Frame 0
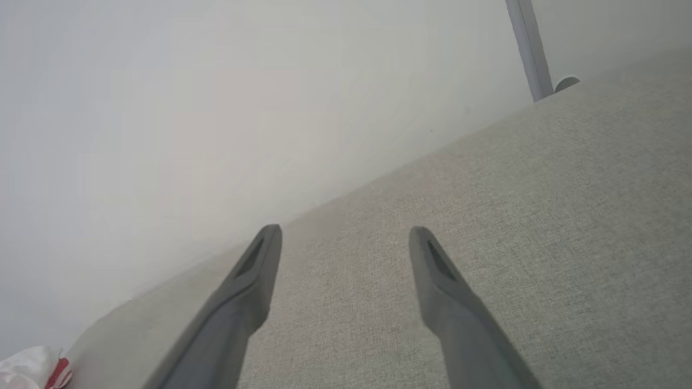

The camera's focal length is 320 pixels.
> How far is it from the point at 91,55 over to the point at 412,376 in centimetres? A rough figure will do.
62cm
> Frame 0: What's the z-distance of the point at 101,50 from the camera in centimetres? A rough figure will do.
48cm
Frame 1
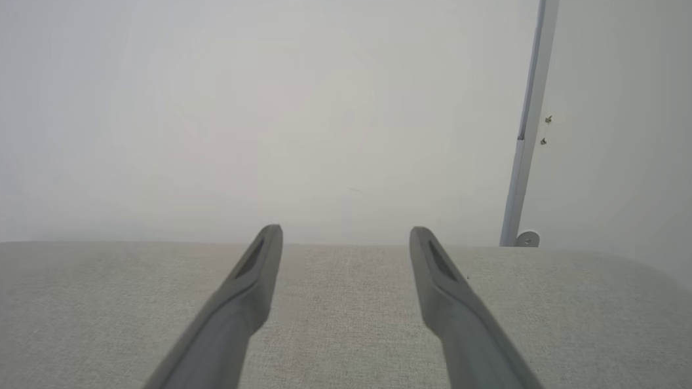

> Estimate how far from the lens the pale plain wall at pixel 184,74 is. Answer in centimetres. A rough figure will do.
49cm
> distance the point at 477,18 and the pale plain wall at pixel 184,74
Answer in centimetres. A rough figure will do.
45cm
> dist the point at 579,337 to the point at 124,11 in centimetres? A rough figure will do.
69cm
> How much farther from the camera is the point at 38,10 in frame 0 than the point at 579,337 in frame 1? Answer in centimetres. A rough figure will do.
16cm
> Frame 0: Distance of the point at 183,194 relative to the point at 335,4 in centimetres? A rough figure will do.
44cm
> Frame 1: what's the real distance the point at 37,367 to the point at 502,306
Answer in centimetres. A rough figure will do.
43cm
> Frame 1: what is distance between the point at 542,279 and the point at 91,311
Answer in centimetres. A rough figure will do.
49cm
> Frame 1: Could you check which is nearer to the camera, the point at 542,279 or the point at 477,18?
The point at 542,279
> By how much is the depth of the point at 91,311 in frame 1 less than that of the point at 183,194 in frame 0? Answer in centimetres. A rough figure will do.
28cm
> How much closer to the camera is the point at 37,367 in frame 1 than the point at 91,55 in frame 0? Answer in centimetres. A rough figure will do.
20cm
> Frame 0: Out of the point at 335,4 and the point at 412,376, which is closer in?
The point at 412,376
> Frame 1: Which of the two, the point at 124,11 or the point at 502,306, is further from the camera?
The point at 124,11
